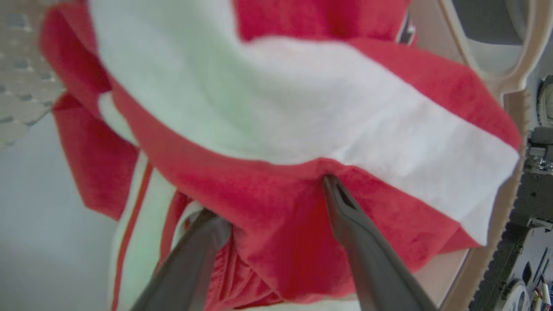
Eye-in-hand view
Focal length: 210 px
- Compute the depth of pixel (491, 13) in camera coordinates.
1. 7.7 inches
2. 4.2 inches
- 1.
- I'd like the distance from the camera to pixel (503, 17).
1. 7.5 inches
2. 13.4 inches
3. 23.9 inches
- 1.
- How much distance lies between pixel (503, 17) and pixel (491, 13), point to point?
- 0.5 inches
